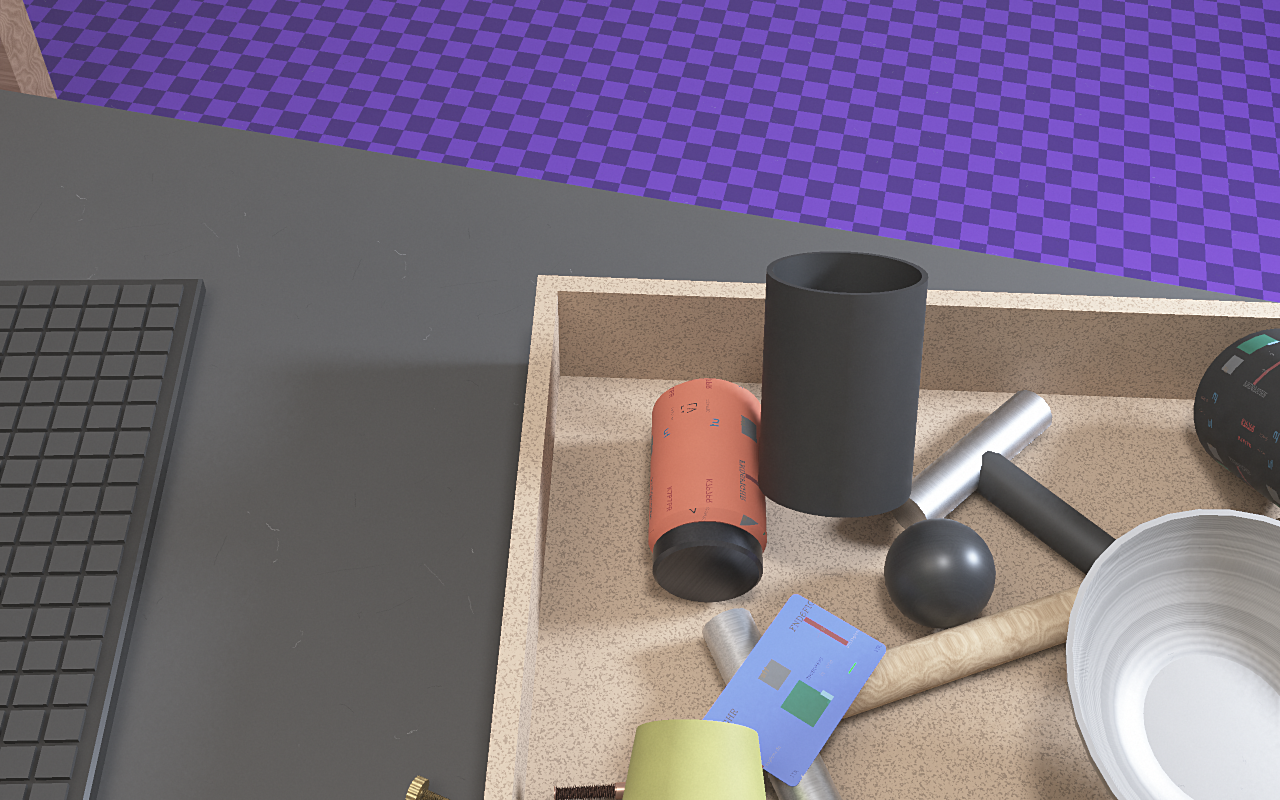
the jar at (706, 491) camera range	74 centimeters
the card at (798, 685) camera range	70 centimeters
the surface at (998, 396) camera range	86 centimeters
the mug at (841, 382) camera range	69 centimeters
